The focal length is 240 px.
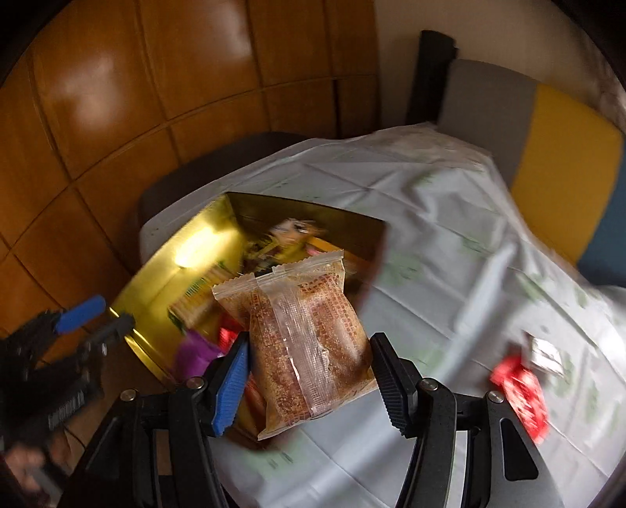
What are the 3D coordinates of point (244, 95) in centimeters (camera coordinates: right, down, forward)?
(-24.6, -66.1, 68.7)

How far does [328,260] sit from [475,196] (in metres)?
0.426

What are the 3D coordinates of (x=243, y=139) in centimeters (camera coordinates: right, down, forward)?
(-24.0, -47.9, 74.2)

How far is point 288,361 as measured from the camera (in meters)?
0.097

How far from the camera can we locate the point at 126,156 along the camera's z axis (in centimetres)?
53.7

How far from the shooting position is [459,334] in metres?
0.220

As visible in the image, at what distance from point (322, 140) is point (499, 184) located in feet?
1.824

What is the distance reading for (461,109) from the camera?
0.616 m

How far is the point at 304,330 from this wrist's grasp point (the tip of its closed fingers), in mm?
29

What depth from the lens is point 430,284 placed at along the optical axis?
10.43 inches

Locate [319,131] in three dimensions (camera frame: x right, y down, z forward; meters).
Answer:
(0.040, -0.681, 1.009)

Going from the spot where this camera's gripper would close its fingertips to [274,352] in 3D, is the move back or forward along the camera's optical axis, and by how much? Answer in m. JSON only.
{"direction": "back", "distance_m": 0.031}

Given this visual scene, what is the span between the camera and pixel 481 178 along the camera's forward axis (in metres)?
0.409

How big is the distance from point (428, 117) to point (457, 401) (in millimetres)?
1138

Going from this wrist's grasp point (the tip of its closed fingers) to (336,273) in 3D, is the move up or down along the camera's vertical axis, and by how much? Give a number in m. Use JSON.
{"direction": "up", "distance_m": 0.036}

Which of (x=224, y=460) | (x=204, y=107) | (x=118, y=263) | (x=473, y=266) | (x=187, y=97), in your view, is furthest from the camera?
(x=118, y=263)

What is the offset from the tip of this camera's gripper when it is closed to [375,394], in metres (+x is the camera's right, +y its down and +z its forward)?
(0.058, 0.075, 0.067)

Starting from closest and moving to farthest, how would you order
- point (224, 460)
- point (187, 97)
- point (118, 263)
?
point (224, 460), point (187, 97), point (118, 263)

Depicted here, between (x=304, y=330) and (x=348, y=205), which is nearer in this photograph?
(x=304, y=330)

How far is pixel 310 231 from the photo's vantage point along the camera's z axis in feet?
0.975

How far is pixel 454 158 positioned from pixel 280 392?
26.52 inches

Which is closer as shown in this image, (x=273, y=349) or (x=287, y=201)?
(x=273, y=349)

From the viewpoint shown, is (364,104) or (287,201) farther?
(364,104)

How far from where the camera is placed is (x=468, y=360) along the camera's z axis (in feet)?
0.659

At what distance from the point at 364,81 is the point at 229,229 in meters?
1.182

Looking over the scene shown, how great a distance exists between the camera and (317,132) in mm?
1005

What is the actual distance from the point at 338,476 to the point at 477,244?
34.4 centimetres
